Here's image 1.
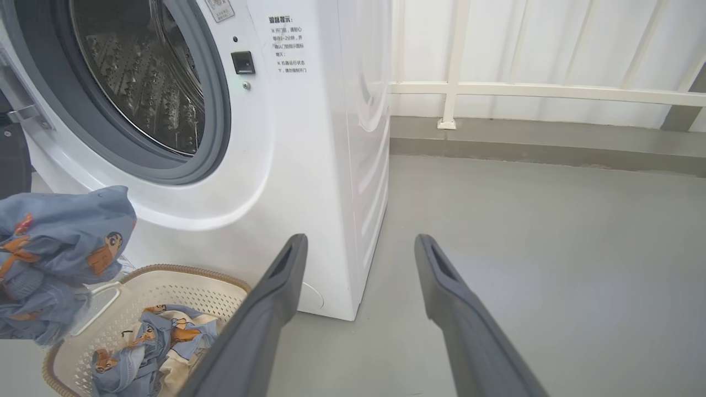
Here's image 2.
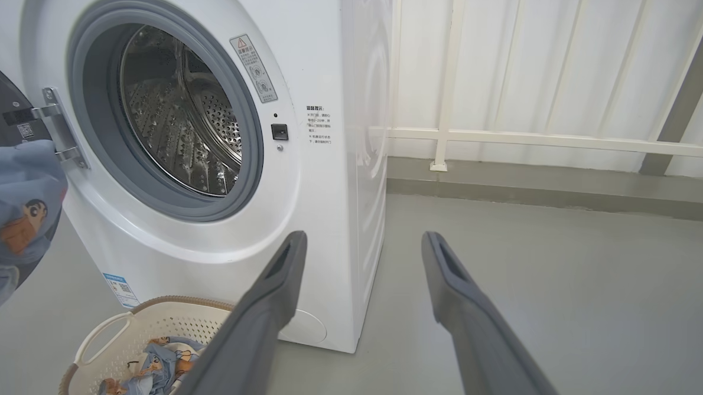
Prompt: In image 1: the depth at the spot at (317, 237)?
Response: 37.7 centimetres

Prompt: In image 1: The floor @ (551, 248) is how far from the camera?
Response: 63.5 centimetres

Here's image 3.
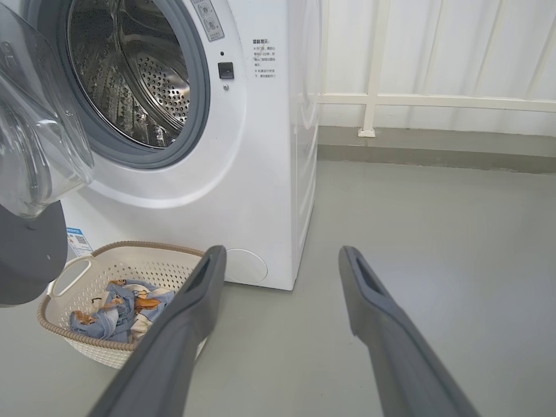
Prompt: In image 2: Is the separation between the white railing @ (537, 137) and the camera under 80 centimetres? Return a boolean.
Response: false

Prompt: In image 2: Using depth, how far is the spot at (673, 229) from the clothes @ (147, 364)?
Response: 149.7 centimetres

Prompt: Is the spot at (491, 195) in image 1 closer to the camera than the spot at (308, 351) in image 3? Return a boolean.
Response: false

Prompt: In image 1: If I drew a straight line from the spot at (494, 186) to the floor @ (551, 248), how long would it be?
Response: 28.1 centimetres

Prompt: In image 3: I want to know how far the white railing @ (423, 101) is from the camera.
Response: 109.7 centimetres

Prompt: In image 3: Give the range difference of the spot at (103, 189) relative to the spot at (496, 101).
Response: -46.9 centimetres

